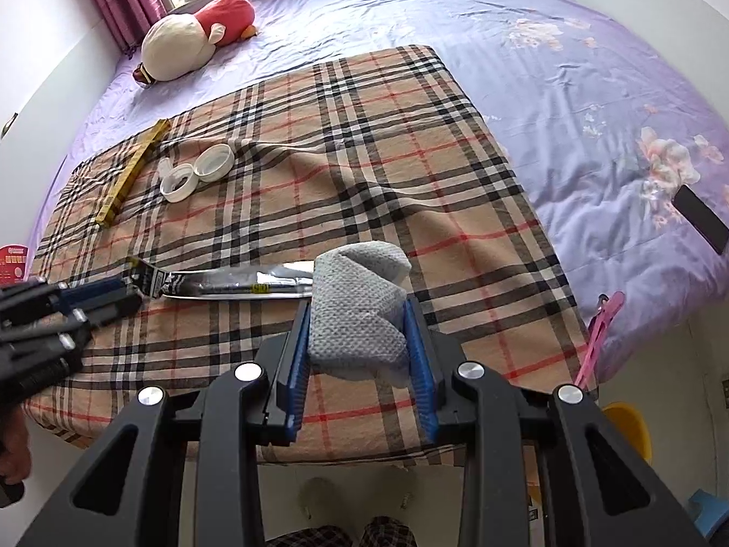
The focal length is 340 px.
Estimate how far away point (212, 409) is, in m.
0.06
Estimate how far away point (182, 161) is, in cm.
31.7
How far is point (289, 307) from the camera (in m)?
0.20
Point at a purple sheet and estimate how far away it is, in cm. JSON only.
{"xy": [600, 130], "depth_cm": 56.2}
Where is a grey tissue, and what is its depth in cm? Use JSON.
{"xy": [356, 316], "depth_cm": 10.4}
